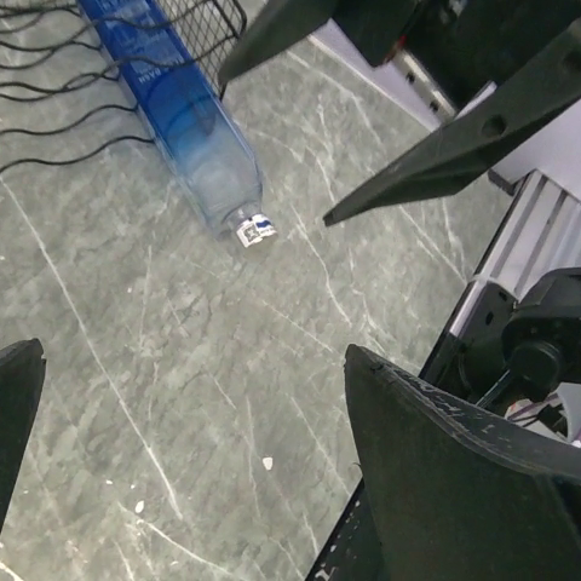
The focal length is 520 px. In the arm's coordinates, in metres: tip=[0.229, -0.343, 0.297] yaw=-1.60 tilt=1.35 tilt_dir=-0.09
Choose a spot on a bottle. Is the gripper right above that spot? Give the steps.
Bottle: pixel (199, 139)
Where the gripper would land: (112, 473)
Offset right in the image ≈ 0.040 m
Offset up in the image ≈ 0.252 m
Image right, in the arm's axes = (cos(yaw), sin(yaw)) = (cos(-1.60), sin(-1.60)) = (-0.029, -1.000)
Image up, in the arm's axes = (-sin(yaw), cos(yaw)) = (1.000, -0.029)
Move = offset right × image right + offset up × image up = 0.040 × (-0.029, -1.000) + 0.252 × (1.000, -0.029) = (0.251, -0.047) m
New position = tip + move = (0.229, -0.343) + (0.251, -0.047) = (0.480, -0.390) m
Length of the move = √(0.251² + (-0.047)²) = 0.255 m
Lined up (within 0.02 m)? 0.255 ≥ 0.02, so no
